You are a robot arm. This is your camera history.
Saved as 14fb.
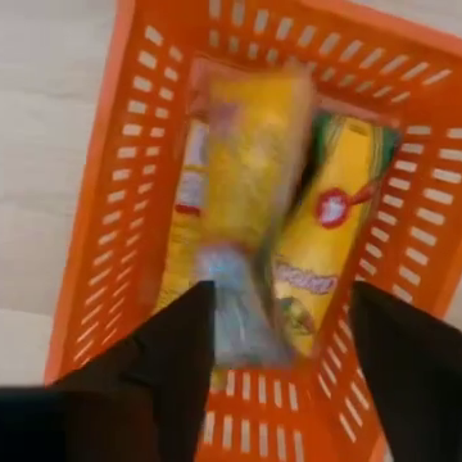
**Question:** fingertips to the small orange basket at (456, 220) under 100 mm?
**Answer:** Yes.

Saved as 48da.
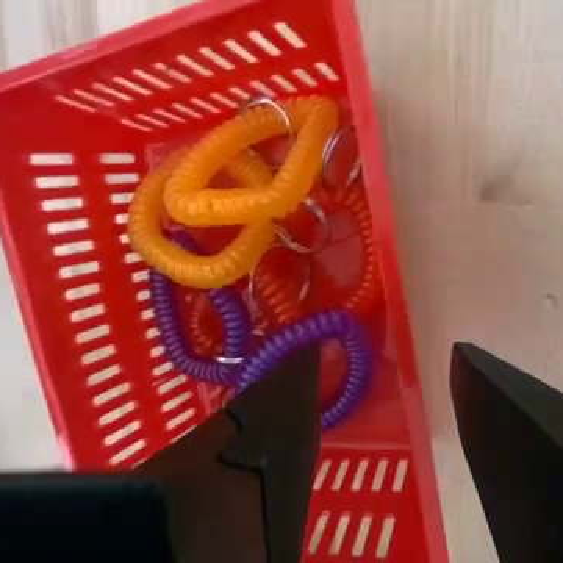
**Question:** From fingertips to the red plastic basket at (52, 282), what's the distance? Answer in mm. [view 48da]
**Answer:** 108 mm.

